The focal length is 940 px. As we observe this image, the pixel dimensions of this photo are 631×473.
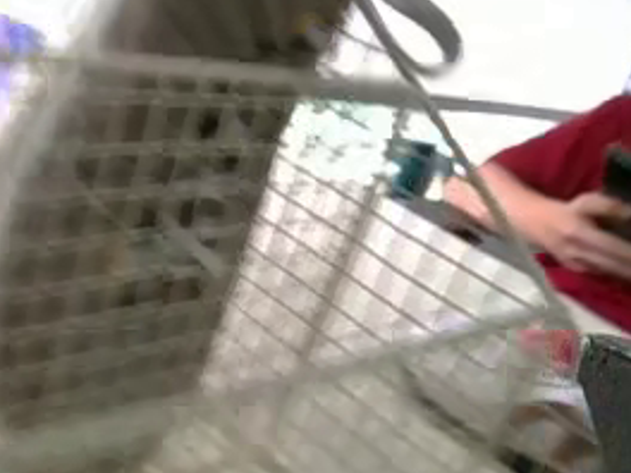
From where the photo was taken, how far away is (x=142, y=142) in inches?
9.91

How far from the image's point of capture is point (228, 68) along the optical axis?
0.251 metres

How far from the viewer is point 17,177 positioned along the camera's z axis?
25.6 centimetres

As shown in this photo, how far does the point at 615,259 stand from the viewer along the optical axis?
0.940 m

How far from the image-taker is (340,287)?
0.351m

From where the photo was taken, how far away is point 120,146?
0.818 ft

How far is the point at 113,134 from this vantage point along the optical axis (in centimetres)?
25.3

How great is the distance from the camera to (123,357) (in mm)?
283
